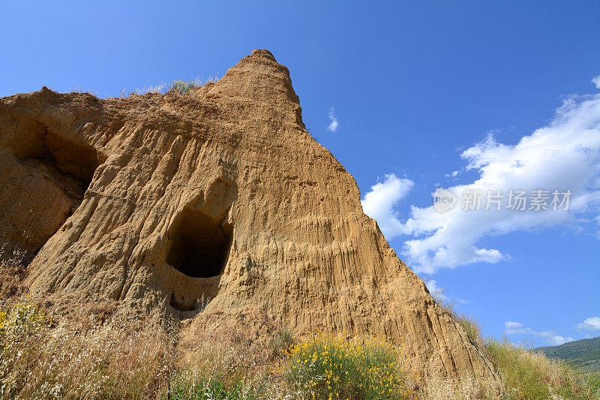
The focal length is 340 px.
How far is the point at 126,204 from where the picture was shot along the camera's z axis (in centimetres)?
1019

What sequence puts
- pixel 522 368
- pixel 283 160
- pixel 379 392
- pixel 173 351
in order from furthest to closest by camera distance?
pixel 283 160 > pixel 522 368 > pixel 173 351 > pixel 379 392

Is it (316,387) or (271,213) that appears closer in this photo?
(316,387)

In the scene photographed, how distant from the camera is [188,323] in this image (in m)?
9.03

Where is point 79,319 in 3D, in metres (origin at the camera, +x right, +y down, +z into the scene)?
(-5.01, 2.71, 7.63)

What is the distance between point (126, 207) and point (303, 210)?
5.77m

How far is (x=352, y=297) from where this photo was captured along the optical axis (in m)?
10.3

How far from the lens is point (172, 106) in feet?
43.2

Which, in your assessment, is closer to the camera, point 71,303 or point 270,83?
point 71,303

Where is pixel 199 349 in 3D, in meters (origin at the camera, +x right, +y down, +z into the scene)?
(-2.31, 3.42, 7.70)

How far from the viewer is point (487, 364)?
9.55 meters

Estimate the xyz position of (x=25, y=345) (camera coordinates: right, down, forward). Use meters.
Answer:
(-4.30, 2.28, 5.27)

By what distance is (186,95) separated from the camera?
14250 mm

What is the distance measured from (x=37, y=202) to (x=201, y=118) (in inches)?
238

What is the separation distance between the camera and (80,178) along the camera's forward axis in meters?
12.1

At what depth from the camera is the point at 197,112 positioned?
43.7ft

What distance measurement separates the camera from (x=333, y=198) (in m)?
12.8

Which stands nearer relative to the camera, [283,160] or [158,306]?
[158,306]

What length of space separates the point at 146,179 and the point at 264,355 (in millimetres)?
6674

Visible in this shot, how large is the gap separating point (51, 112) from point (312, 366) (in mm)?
11674

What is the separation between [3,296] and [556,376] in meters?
15.3

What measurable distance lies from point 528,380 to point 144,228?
1215 cm

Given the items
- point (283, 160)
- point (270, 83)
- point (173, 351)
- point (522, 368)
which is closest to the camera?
point (173, 351)
